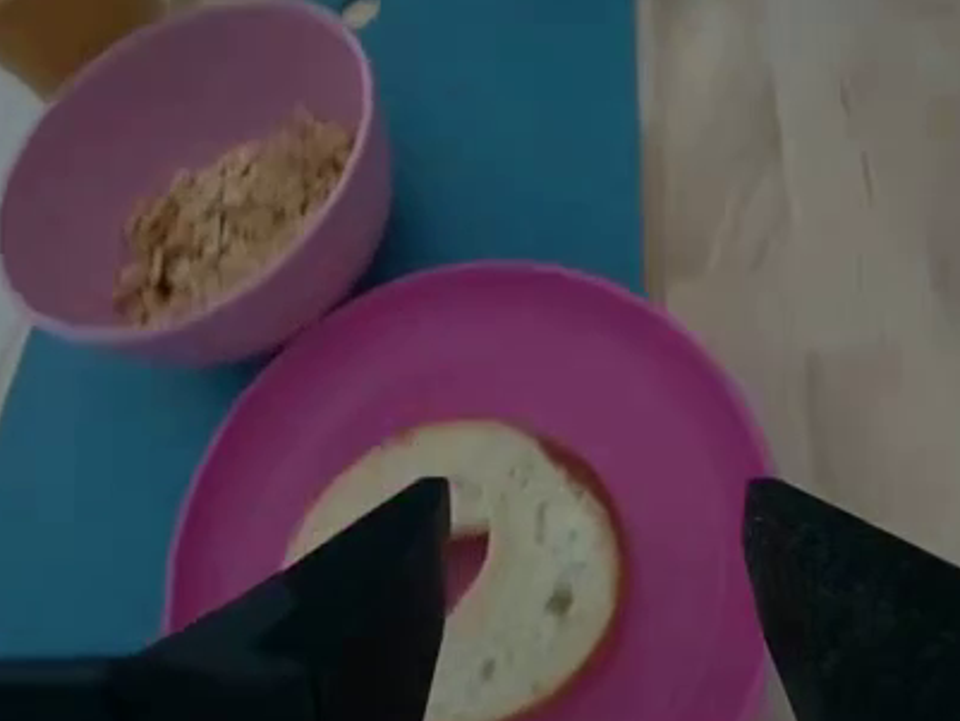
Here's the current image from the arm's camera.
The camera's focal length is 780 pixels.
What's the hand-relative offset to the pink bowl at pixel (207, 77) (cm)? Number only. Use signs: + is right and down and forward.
(-15.0, -6.6, 25.0)
